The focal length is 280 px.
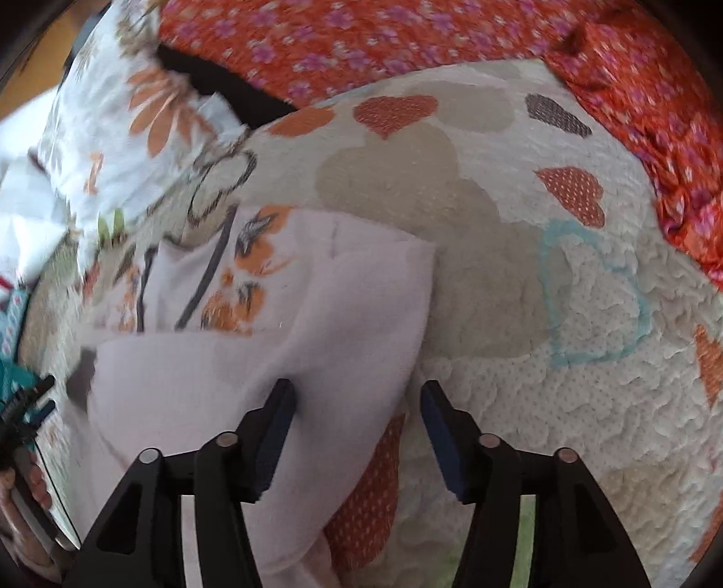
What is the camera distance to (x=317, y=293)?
5.93 inches

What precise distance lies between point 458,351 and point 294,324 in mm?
87

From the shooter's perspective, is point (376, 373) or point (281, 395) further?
point (376, 373)

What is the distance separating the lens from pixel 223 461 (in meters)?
0.06

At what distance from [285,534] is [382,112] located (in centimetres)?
33.7

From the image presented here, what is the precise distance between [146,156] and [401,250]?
37.1cm

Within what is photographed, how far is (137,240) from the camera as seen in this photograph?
301 millimetres

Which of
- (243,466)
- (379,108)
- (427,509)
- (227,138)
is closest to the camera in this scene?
(243,466)

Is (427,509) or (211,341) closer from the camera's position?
(427,509)

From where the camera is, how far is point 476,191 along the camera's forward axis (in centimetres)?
17.1

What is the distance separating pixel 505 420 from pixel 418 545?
0.08 meters

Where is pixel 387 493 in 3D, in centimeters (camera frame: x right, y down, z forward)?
(1.3, 9.3, 10.7)

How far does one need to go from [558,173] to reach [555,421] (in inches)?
6.87

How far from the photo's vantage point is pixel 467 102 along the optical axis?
0.711ft

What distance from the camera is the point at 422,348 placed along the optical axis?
0.462 ft

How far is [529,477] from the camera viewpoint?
0.06 m

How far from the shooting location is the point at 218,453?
63 mm

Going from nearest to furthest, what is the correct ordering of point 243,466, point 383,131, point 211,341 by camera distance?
1. point 243,466
2. point 211,341
3. point 383,131

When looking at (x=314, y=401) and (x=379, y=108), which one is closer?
(x=314, y=401)

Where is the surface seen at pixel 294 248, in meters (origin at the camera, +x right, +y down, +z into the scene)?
(-0.045, -0.031, 0.183)

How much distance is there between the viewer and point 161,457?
5.7 cm

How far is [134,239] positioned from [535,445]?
1.624 ft

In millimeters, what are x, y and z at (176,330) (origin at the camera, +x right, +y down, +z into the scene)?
(-142, 26, 180)
